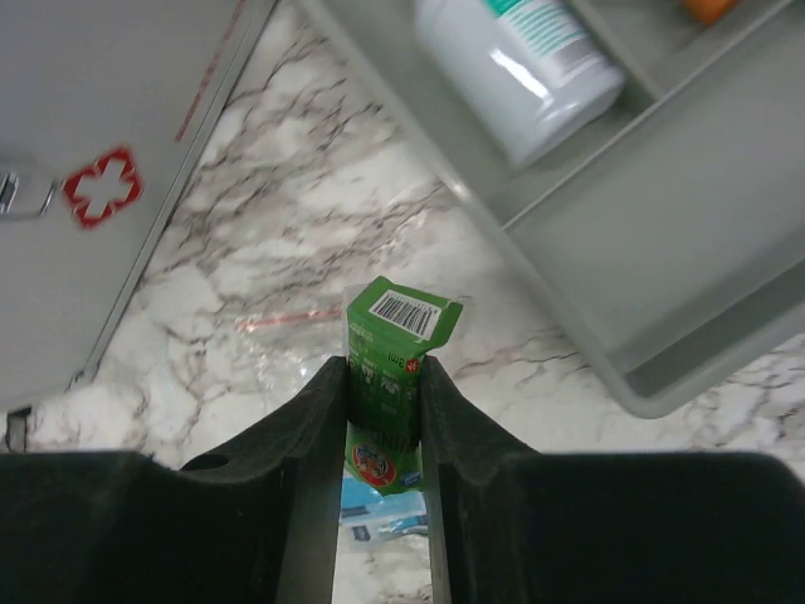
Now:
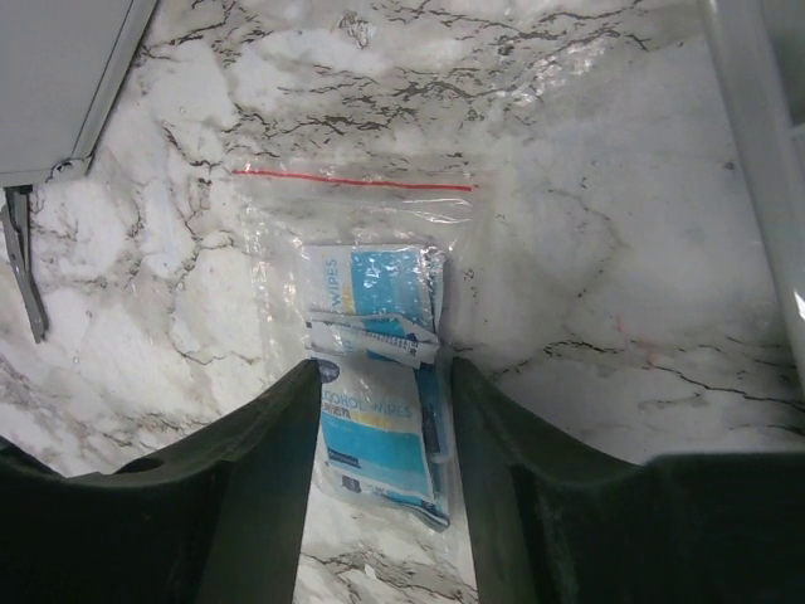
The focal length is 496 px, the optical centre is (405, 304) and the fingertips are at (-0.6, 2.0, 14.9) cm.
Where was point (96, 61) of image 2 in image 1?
[114, 294]
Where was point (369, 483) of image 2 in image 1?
[376, 524]
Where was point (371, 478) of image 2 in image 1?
[377, 517]
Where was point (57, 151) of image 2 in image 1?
[76, 366]
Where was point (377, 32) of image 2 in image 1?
[307, 233]
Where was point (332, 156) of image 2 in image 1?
[293, 308]
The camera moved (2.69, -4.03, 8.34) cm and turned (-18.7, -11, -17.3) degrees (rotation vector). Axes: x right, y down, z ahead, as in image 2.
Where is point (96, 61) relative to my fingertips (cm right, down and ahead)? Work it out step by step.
Match in image 1: (114, 294)
Lens distortion: small
Without the rotation = (114, 294) rotated by (18.7, 11, 17.3) degrees = (251, 61)
Disparity in x = 251 - 96 = 155 px
Pixels from centre = 251 - 405 = -154 px
Depth = (focal length · move right - pixels from centre · move ahead) / disparity = (496 · 2.69 - (-154) · 8.34) / 155 = (1334.24 - (-1284.36)) / 155 = 2618.6 / 155 = 16.9 cm
Right of the camera ≈ -10.8 cm
Down from the camera ≈ -8.4 cm
Offset = (right, down, depth) - fingertips = (-10.8, -8.4, 16.9) - (-0.6, 2.0, 14.9) = (-10.2, -10.4, 2.0) cm
Is that point where the fingertips would close? no
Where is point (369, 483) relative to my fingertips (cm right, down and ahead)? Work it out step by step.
Match in image 1: (376, 524)
Lens distortion: small
Without the rotation = (376, 524) rotated by (18.7, 11, 17.3) degrees = (434, 348)
Disparity in y = 348 - 483 = -135 px
Pixels from centre = 348 - 304 = 44 px
Depth = (focal length · move down - pixels from centre · move ahead) / disparity = (496 · (-4.03) - 44 · 8.34) / (-135) = (-1998.88 - 366.96) / (-135) = -2365.84 / (-135) = 17.5 cm
Right of the camera = (x - centre x) · depth / focal length = (369 - 405) · 17.5 / 496 = -1.3 cm
Down from the camera = (y - centre y) · depth / focal length = (483 - 304) · 17.5 / 496 = 6.3 cm
Offset = (right, down, depth) - fingertips = (-1.3, 6.3, 17.5) - (-0.6, 2.0, 14.9) = (-0.7, 4.3, 2.6) cm
Is that point where the fingertips would close? no
